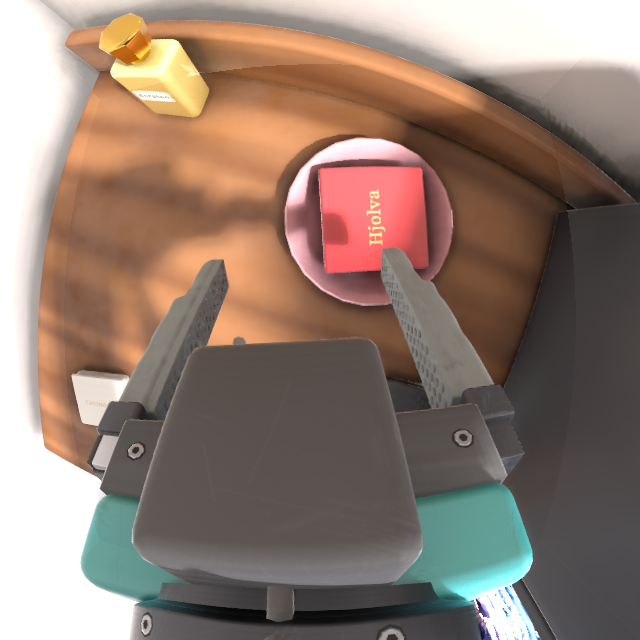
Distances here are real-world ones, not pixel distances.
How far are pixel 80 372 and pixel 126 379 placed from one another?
54 mm

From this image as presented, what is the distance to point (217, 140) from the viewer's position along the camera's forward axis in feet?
0.711

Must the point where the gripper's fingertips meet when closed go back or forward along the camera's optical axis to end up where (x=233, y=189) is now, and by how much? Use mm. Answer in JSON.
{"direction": "forward", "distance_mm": 59}

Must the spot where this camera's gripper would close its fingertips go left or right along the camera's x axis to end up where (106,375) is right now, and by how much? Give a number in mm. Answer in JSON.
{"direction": "left", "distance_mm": 180}

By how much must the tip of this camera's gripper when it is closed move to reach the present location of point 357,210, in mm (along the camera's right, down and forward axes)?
(33, -43, 35)

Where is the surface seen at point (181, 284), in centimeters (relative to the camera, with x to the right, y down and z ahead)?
(-10.8, -2.8, 23.8)

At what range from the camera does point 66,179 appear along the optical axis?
0.215 meters

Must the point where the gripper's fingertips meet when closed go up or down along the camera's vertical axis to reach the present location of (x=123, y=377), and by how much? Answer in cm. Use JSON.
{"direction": "down", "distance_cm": 7.7}

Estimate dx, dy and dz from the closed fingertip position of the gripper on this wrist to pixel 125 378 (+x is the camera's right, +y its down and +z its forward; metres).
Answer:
(-0.159, 0.078, 0.078)

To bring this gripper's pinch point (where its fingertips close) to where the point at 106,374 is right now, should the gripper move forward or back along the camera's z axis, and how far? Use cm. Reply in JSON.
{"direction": "forward", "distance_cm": 7.8}

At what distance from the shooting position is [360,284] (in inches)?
9.26

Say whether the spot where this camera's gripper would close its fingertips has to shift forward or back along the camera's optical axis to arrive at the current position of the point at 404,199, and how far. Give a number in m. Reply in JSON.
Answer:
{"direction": "forward", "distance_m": 0.034}

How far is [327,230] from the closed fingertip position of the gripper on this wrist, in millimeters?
50

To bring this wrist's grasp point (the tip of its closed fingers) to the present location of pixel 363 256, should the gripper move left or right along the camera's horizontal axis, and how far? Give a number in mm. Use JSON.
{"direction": "right", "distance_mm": 37}

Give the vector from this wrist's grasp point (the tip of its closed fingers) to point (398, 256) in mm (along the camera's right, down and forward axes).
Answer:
(46, -3, -16)

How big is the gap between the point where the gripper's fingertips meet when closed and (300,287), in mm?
75

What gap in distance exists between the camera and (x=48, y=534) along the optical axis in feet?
0.940

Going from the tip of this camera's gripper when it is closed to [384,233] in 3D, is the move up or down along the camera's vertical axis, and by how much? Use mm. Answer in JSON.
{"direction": "up", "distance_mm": 29}
